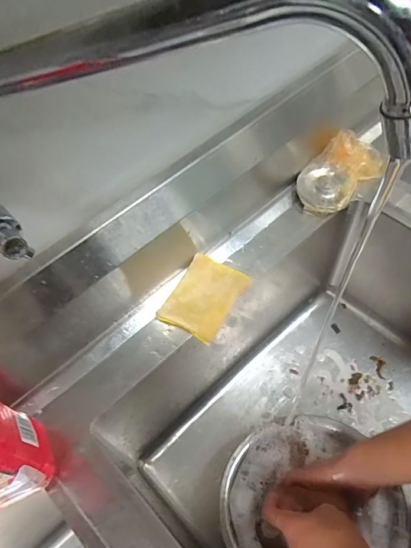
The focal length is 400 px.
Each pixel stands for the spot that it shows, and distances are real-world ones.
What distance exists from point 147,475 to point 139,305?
29.7 cm

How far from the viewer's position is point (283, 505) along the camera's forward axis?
1.488 feet

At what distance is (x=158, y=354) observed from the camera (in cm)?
48.7

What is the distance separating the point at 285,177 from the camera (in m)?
0.64

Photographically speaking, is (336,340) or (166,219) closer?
(166,219)

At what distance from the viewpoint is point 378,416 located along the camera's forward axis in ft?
2.11

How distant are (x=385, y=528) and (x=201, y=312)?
0.38 meters

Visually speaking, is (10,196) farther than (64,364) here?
No

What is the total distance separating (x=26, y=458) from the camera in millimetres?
359

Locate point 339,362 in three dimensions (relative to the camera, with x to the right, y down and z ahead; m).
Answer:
(0.249, 0.167, 0.710)

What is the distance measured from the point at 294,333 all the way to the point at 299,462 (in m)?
0.26

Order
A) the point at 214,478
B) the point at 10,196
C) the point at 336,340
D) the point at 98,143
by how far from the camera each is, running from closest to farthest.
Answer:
1. the point at 10,196
2. the point at 98,143
3. the point at 214,478
4. the point at 336,340

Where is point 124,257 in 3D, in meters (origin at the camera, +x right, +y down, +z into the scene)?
(-0.089, -0.015, 0.450)

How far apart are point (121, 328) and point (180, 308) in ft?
0.26

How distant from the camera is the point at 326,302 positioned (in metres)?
0.77

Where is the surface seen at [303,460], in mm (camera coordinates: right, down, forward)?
(147, 279, 549)

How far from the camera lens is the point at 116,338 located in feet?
1.62

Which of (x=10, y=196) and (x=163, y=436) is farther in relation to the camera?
(x=163, y=436)

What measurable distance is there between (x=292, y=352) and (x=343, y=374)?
0.10 m

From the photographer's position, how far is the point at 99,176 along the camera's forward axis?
1.403 feet

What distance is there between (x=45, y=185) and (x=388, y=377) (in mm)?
621

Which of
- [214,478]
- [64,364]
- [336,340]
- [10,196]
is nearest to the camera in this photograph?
[10,196]

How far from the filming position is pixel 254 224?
0.58 meters
